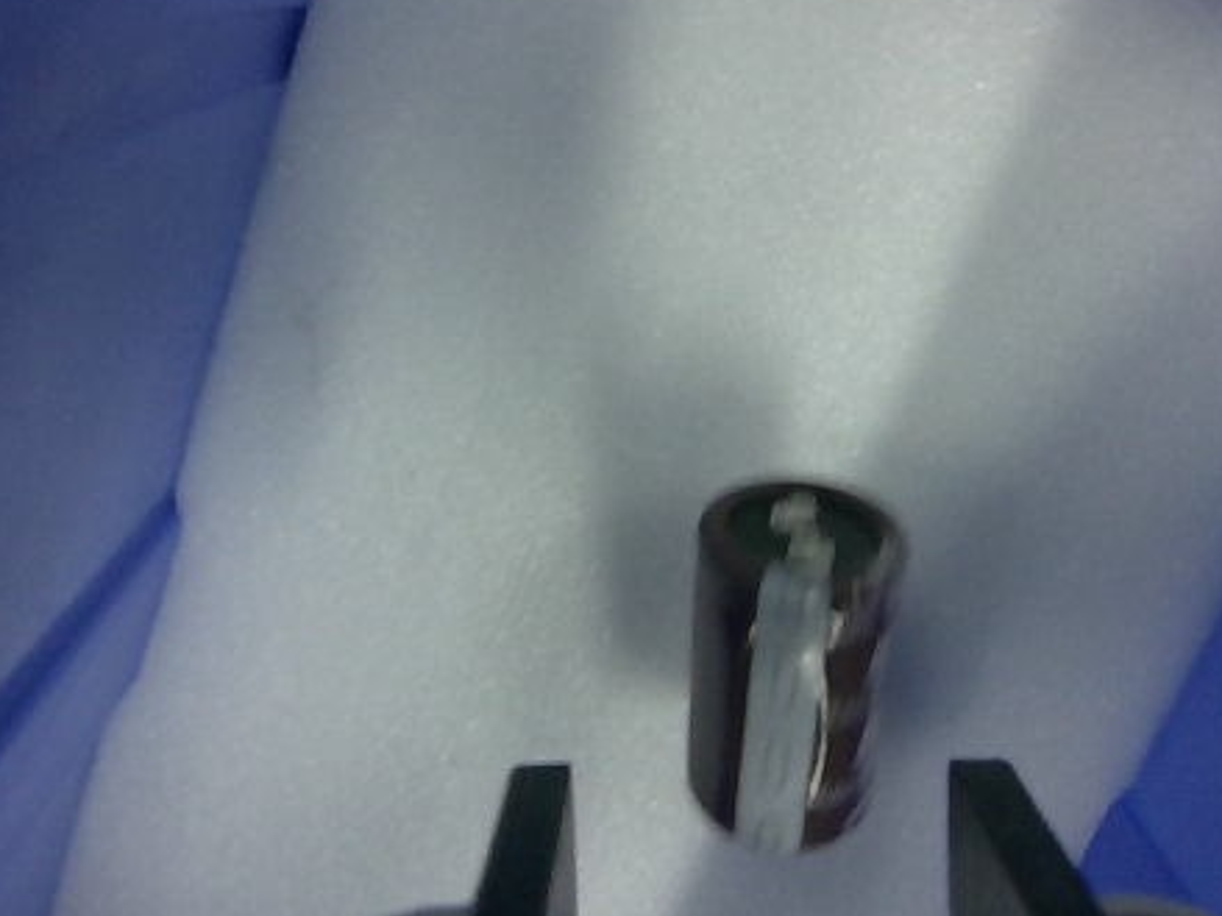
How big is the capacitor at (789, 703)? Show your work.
Real size ≈ 6.1 cm
Opposite edges: (778, 851), (806, 482)
Apparent size = √((806 − 778)² + (851 − 482)²) = 370 px
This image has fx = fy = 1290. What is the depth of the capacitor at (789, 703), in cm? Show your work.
Depth = focal length × real size ÷ apparent size = 1290 × 6.1 ÷ 370 = 21.3 cm
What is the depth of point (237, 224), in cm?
21.7
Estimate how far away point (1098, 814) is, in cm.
26.5
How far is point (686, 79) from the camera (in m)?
0.222
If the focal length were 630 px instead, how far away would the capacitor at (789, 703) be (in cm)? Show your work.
Depth = focal length × real size ÷ apparent size = 630 × 6.1 ÷ 370 = 10.4 cm
